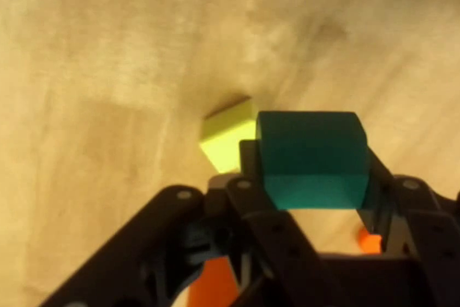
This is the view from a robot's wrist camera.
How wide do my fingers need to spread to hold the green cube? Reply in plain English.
Roughly 4.0 centimeters.
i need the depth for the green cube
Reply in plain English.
Around 14.1 centimeters.
